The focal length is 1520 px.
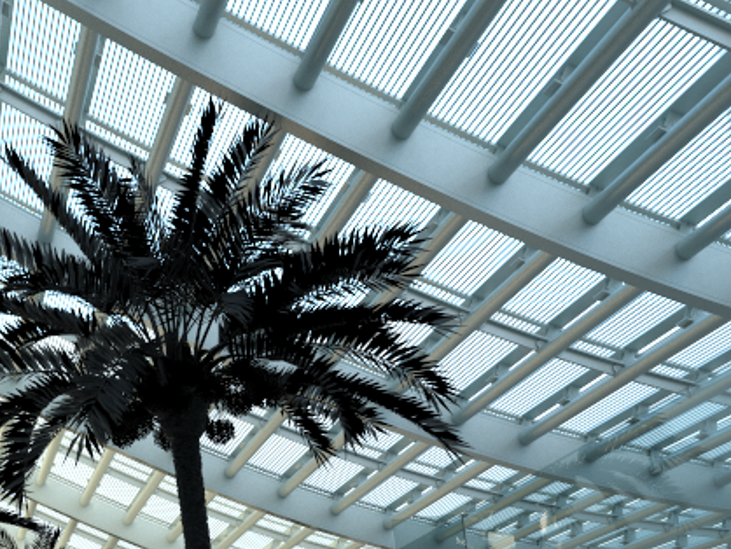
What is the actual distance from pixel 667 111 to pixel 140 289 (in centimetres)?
458

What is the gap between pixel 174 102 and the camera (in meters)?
15.3

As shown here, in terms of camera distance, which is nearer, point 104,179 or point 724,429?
point 724,429

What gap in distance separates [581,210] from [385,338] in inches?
86.7

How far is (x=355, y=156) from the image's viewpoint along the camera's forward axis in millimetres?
14332

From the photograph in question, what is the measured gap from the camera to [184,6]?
561 inches

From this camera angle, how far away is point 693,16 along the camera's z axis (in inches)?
475

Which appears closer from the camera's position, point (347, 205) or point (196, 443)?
point (196, 443)

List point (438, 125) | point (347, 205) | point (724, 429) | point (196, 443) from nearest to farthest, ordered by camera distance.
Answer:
point (724, 429), point (196, 443), point (438, 125), point (347, 205)

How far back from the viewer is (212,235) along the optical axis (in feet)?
45.2

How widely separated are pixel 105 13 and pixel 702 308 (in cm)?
603

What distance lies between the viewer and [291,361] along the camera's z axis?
1311cm

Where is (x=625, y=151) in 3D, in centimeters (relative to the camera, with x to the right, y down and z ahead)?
(225, -101, 1426)

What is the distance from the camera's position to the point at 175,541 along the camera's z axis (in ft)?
102

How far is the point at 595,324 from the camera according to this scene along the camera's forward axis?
54.4ft

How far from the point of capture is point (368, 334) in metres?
14.0

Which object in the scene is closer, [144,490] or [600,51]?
[600,51]

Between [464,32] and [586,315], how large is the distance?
4.69 meters

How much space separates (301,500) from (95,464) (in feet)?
15.1

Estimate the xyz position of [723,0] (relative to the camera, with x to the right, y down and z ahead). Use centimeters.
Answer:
(256, -187, 1214)

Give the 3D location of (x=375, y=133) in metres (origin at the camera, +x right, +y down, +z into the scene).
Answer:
(0.07, -1.19, 14.38)

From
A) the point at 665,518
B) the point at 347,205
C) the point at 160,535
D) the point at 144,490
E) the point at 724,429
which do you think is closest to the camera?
the point at 724,429

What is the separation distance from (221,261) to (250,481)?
13.1m
